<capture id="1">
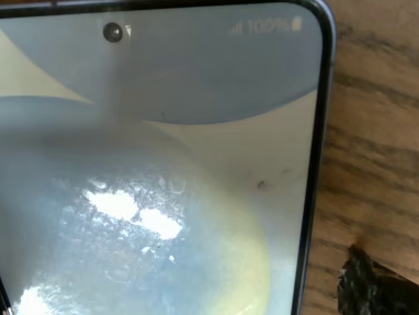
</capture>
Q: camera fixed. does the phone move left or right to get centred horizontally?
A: right
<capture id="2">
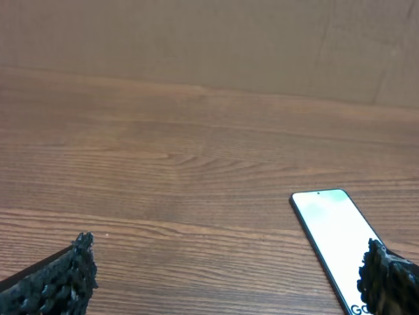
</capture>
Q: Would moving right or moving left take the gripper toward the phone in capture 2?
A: right
